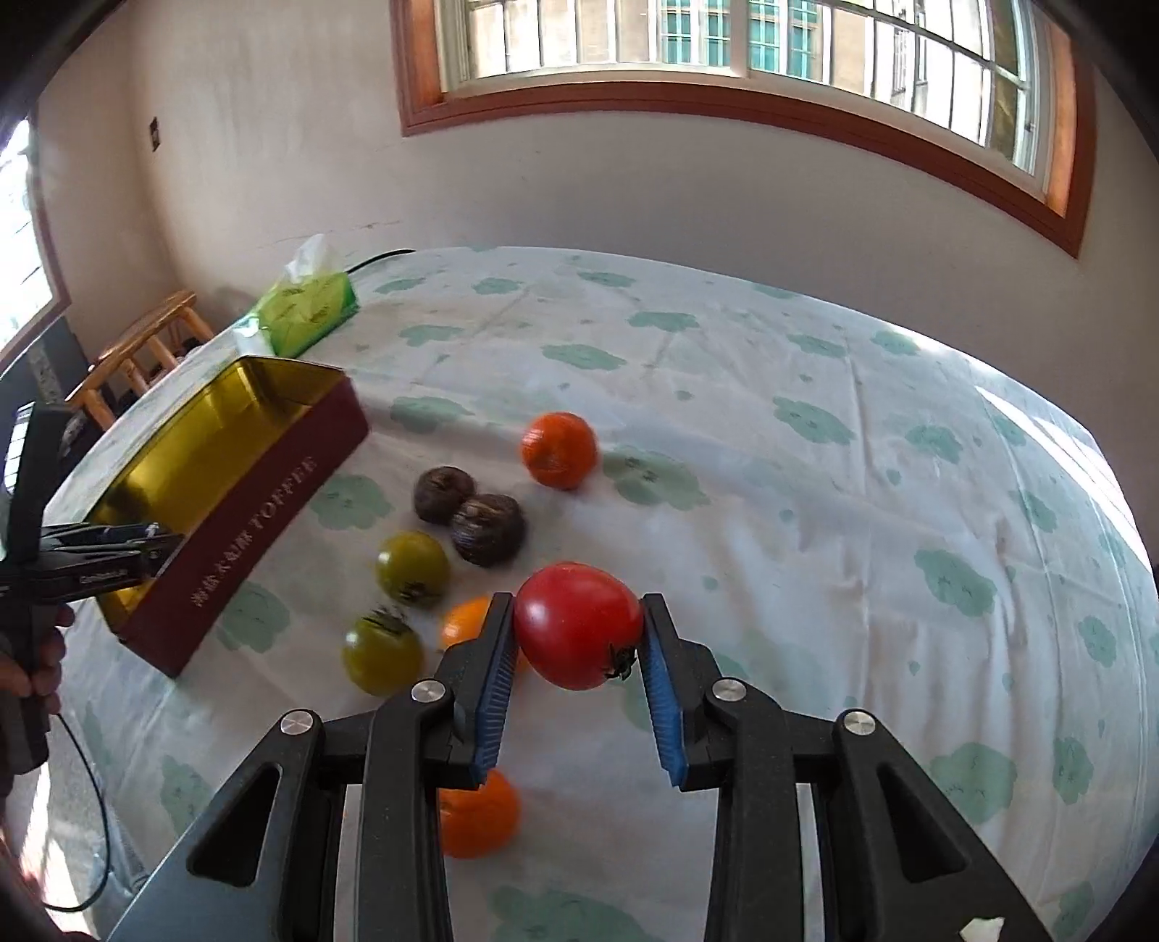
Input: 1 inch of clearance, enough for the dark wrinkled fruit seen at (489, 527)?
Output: nope
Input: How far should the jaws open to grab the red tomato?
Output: 1.2 inches
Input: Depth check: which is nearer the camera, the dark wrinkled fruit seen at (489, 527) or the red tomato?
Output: the red tomato
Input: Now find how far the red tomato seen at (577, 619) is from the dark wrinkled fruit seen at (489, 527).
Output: 4.7 inches
